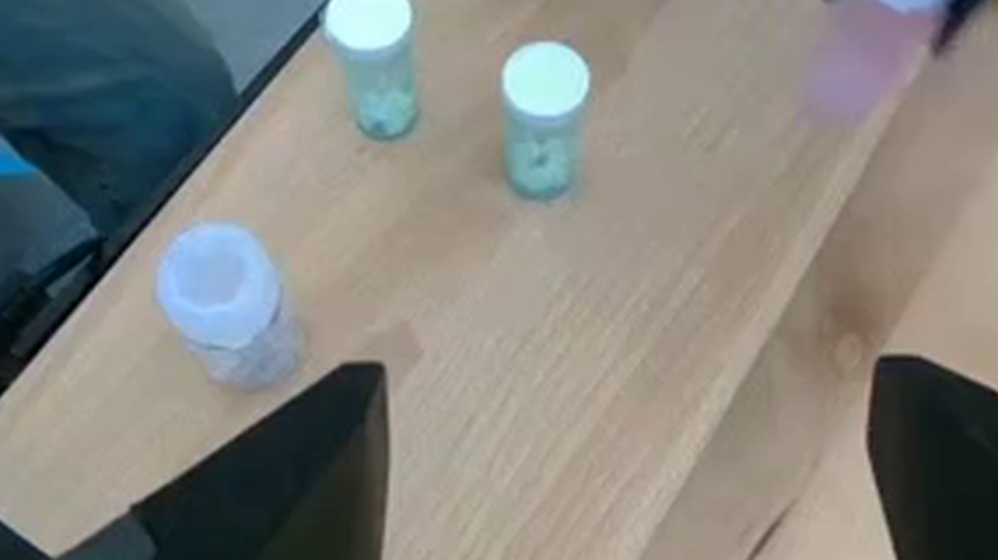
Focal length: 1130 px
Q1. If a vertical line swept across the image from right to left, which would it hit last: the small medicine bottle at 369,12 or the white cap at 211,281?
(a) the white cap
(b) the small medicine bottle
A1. (a) the white cap

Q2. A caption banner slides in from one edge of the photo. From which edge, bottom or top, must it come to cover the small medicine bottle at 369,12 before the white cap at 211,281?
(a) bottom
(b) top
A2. (b) top

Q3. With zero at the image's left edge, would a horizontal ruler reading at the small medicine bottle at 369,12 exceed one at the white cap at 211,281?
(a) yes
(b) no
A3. (a) yes

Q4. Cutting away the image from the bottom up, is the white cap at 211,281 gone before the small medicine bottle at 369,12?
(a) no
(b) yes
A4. (b) yes

